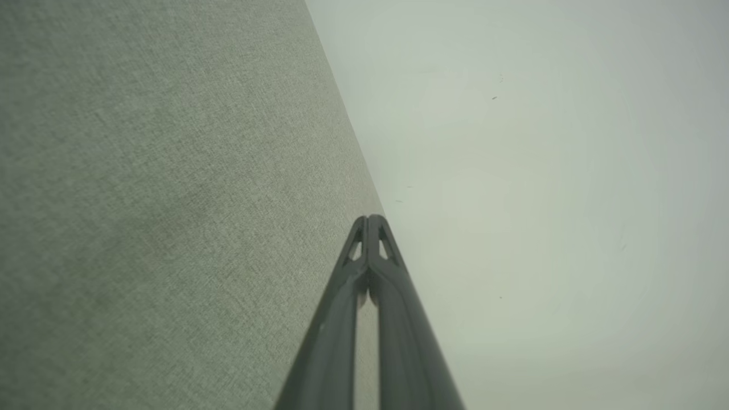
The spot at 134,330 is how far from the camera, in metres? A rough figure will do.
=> 0.12 metres.
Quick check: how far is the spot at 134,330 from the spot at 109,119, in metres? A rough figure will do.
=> 0.10 metres.
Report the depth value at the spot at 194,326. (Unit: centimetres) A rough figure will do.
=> 14 centimetres.
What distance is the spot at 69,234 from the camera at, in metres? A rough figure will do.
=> 0.10 metres.
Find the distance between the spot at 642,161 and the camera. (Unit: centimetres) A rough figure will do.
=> 53 centimetres.
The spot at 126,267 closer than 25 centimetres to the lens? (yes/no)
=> Yes.
